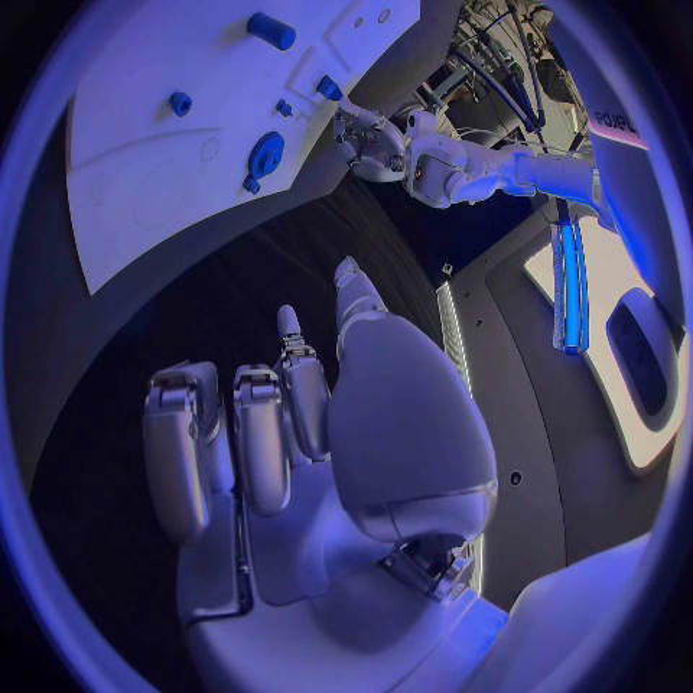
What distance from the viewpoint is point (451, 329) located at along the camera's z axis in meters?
2.186

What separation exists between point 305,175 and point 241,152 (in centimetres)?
27.9

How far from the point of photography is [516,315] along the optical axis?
1.494m

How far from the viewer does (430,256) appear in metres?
2.645

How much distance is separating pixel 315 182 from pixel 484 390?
179.7 cm

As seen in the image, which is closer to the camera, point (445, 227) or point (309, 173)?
point (309, 173)

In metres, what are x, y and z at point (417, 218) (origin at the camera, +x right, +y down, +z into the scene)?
(1.095, -1.448, 2.425)

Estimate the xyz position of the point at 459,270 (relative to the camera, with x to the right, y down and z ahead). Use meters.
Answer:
(1.857, -0.940, 2.630)

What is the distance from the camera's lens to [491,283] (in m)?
1.969

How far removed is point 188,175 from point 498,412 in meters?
1.912

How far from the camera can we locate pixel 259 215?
0.372 meters

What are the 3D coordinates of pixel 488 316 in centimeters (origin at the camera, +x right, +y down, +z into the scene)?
(163.5, -25.6, 178.5)

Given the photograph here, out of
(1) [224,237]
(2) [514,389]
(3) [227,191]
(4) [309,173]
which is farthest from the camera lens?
(2) [514,389]

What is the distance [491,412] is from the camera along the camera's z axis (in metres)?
1.298

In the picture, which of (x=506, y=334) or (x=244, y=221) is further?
(x=506, y=334)

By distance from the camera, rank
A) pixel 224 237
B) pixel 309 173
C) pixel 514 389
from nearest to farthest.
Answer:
1. pixel 224 237
2. pixel 309 173
3. pixel 514 389

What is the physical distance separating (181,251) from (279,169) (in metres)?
0.203

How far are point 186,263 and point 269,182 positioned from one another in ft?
0.600

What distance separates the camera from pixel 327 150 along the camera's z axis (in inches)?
15.45

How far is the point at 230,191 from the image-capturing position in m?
0.219

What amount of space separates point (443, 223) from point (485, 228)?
26.54 inches

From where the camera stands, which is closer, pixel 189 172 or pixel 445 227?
pixel 189 172

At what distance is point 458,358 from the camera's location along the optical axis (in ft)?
6.128
